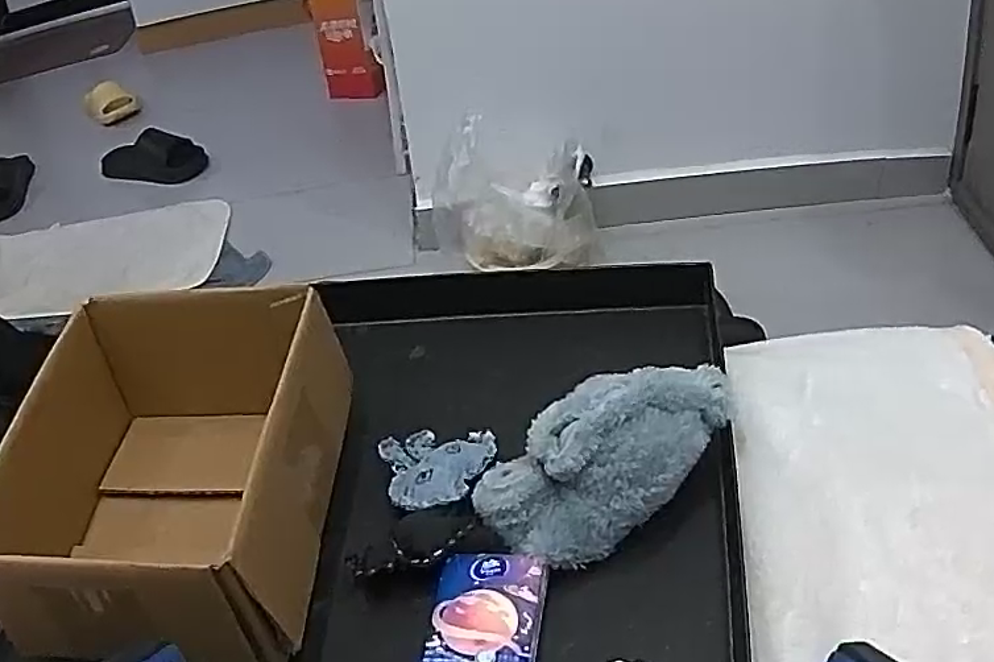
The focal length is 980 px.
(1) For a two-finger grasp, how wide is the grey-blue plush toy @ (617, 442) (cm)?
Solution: around 7.1 centimeters
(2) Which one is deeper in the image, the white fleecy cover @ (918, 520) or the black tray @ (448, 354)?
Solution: the black tray
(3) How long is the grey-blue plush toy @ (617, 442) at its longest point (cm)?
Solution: around 12.2 centimeters
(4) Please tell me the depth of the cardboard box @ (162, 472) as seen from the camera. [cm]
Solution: around 54.3 centimeters
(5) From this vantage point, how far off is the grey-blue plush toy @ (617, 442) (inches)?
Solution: around 17.6 inches
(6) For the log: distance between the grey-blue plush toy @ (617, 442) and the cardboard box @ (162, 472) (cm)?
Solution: around 26.7 centimeters
